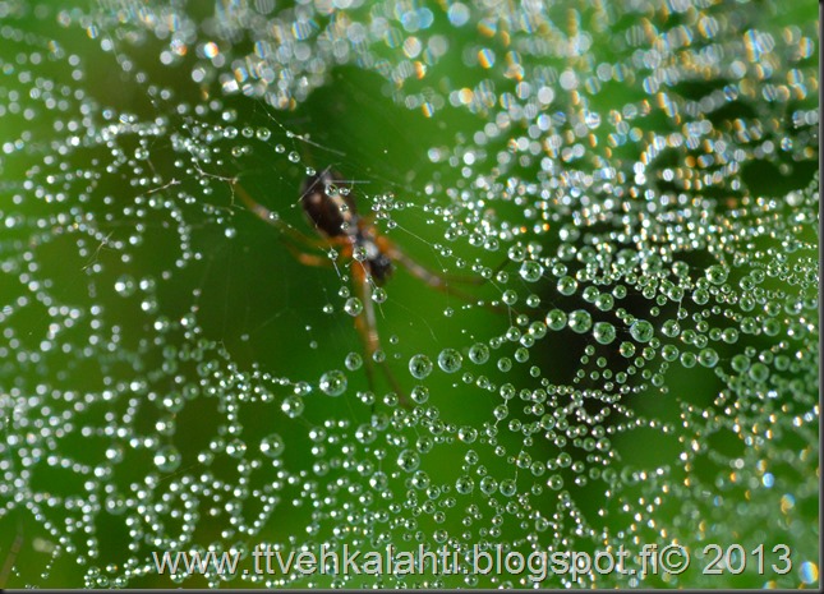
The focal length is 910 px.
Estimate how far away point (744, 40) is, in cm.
4.4
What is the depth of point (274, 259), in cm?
3.7
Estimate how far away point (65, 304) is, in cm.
3.7
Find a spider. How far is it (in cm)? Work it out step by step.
Pixel: (353, 247)
Opposite edges: (235, 178), (406, 405)
Span in the image = √((406 - 235)² + (405 - 178)²) = 284 px
True span ≈ 1.1 cm
Depth = focal length × true span / span in the image = 910 × 1.1 / 284 = 3.5 cm
